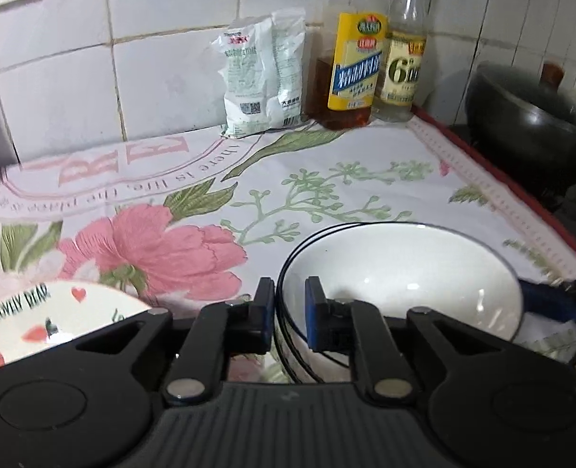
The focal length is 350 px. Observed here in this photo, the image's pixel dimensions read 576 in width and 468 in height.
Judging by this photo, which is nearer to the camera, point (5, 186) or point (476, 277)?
point (476, 277)

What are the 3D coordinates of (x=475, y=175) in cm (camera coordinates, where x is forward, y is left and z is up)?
(41.3, -24.5, 7.3)

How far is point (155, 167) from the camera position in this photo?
367mm

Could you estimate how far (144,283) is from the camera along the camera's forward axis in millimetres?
261

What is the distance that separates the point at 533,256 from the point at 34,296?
44.8cm

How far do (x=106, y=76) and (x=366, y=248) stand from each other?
0.343 metres

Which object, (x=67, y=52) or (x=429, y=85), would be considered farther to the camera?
(x=429, y=85)

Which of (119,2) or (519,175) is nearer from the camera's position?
(119,2)

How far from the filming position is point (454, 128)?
61.8cm

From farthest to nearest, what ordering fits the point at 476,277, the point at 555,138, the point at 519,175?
the point at 519,175, the point at 555,138, the point at 476,277

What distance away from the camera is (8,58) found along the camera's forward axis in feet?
0.854

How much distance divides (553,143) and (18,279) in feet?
2.042

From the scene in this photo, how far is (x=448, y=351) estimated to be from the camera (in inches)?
2.78

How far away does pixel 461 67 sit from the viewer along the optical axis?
54.5 cm

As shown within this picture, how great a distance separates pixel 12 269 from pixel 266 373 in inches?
9.49

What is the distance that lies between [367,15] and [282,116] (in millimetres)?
163

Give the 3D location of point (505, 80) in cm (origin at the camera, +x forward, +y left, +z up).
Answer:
(41.5, -32.4, 21.9)

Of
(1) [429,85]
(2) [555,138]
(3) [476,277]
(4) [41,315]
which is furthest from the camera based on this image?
(1) [429,85]

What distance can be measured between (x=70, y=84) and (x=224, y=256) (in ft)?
0.890

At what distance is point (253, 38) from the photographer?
0.352 metres

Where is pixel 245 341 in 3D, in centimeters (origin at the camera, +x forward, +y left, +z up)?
(10.1, 1.3, -3.2)

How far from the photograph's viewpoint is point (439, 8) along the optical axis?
0.439 m

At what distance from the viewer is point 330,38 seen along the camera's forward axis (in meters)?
0.408
